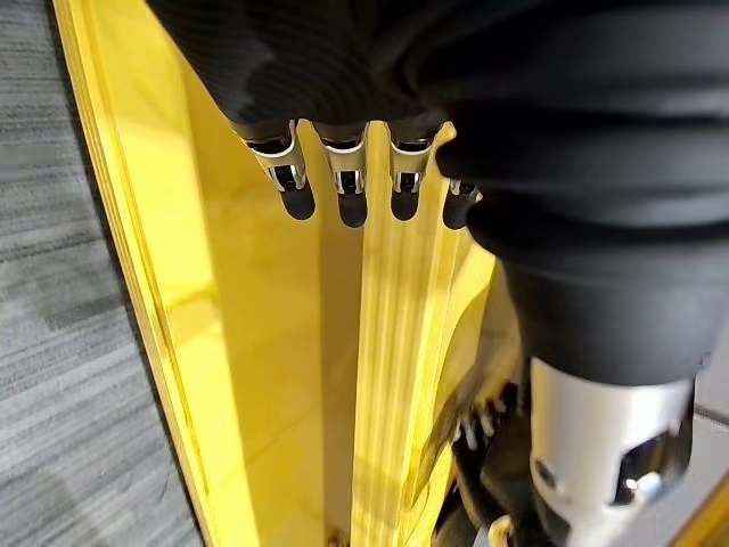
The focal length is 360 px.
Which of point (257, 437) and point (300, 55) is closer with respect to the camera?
point (300, 55)

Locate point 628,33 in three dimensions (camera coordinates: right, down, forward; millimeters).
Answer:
(29, -29, 40)

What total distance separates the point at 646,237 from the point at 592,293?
0.012 m

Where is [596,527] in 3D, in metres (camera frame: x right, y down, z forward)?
(0.069, 0.071, 0.109)

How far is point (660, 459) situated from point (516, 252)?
0.074 metres

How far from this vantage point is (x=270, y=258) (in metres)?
0.472

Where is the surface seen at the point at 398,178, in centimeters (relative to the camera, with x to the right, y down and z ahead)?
(1.1, -5.0, 15.4)

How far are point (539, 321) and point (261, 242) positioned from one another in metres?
0.425

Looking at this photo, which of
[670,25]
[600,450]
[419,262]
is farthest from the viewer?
[419,262]

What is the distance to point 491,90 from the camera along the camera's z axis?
0.051 metres

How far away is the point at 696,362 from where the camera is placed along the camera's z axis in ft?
0.226

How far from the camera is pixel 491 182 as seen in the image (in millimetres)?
60

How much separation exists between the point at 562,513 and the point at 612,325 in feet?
0.265

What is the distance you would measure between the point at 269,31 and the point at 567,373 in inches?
3.51

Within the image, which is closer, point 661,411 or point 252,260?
point 661,411

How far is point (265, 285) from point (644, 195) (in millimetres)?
466

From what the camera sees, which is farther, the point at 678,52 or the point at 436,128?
the point at 436,128

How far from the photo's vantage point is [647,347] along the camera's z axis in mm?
65

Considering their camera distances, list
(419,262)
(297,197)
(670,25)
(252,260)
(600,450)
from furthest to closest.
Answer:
(252,260) → (419,262) → (297,197) → (600,450) → (670,25)

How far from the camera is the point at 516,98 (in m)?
0.050

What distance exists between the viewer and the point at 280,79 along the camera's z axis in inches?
2.76

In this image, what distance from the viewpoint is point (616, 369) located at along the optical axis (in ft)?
0.234

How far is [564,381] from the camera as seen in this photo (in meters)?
0.082
